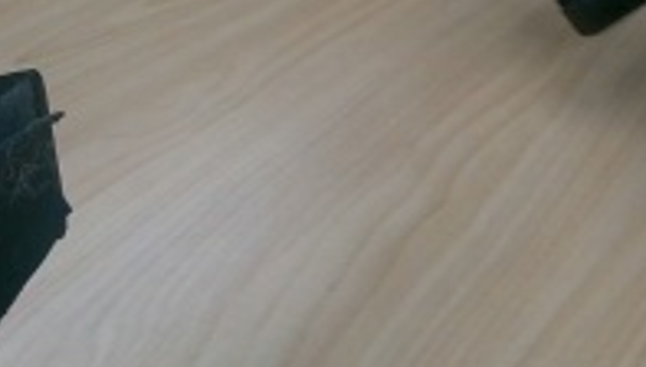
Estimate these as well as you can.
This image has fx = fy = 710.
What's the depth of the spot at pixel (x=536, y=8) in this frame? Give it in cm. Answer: 45cm or so.
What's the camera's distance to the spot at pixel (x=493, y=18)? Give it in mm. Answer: Estimated at 430mm.
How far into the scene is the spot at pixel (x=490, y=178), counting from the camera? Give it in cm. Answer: Around 35cm.
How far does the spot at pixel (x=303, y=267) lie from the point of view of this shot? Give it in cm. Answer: Roughly 30cm.
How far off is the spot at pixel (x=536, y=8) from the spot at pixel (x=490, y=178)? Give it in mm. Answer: Around 156mm, point to point.
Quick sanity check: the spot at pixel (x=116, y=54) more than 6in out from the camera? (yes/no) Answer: yes
